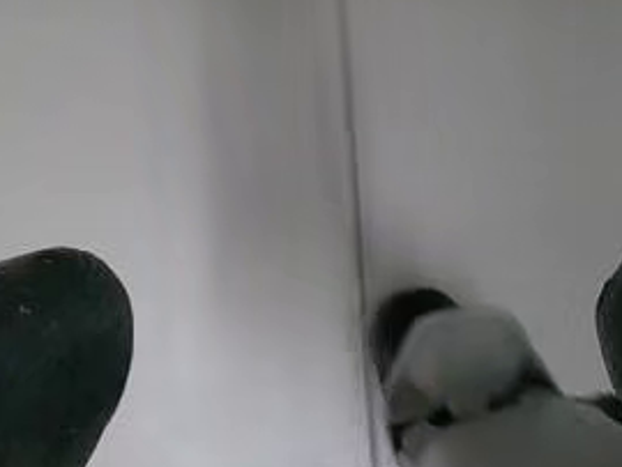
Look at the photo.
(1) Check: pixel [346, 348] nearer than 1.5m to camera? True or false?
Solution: True
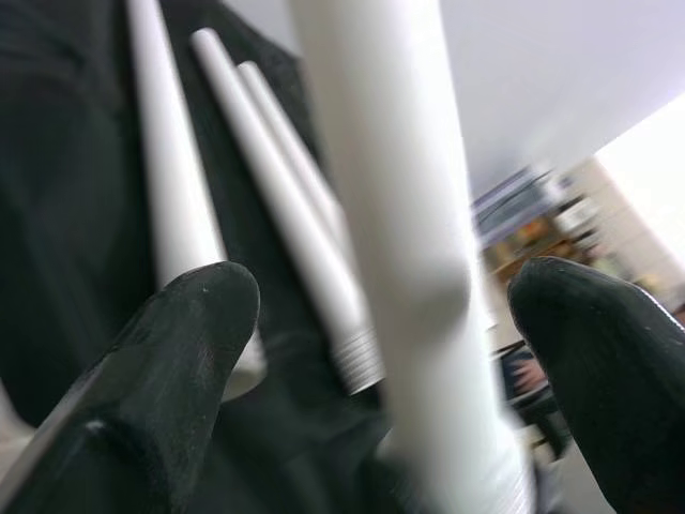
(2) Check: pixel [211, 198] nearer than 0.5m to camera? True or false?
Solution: True
